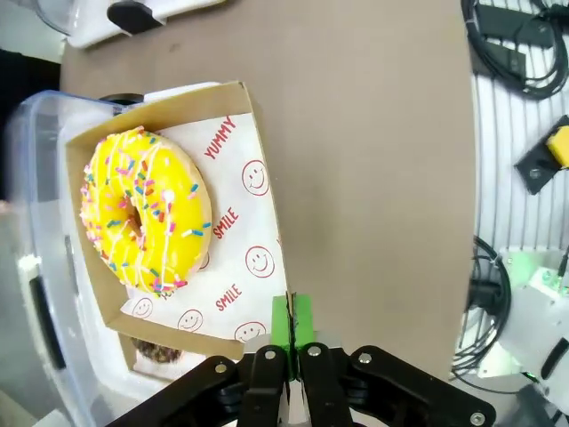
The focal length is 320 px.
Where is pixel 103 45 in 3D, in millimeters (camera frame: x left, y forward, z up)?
(271, 383, 260)

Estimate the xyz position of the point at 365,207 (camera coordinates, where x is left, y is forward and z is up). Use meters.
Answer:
(-0.089, 0.337, 0.011)

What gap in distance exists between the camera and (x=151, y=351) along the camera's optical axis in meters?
0.39

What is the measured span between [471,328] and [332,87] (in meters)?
0.43

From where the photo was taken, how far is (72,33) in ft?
1.18

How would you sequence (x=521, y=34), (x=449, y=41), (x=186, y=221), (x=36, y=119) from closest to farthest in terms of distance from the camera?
(x=186, y=221)
(x=36, y=119)
(x=449, y=41)
(x=521, y=34)

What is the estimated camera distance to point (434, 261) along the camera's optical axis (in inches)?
12.94

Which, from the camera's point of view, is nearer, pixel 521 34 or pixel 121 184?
pixel 121 184

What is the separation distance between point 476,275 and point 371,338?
22.5 cm

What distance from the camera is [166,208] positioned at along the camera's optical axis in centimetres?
14.5

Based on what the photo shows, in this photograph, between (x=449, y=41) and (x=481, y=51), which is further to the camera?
(x=481, y=51)

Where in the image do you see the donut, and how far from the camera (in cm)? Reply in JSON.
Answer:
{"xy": [145, 210], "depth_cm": 14.9}

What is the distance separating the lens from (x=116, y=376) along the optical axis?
1.449ft

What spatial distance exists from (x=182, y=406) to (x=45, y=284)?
0.23m

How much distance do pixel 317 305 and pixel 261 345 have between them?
0.880 ft

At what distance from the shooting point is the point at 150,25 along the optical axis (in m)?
0.35

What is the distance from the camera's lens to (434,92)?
0.991 feet

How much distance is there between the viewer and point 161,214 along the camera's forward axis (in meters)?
0.15
